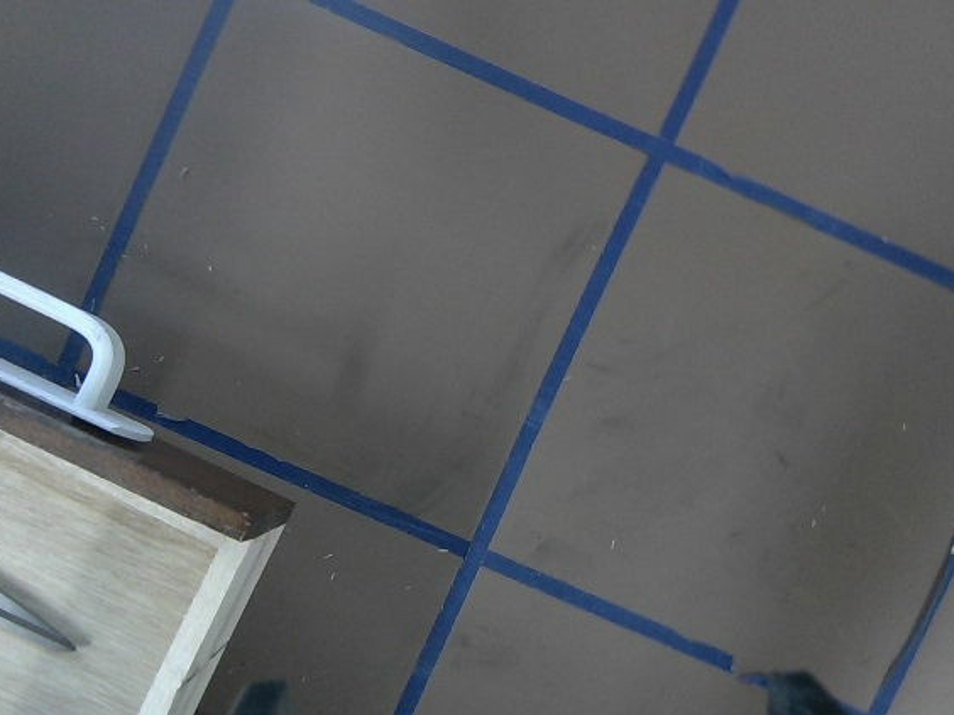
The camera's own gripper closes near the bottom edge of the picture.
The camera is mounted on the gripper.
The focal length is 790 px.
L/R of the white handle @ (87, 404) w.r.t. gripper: Left
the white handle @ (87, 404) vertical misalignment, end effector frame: Up: 47 mm
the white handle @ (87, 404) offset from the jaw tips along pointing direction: 122 mm
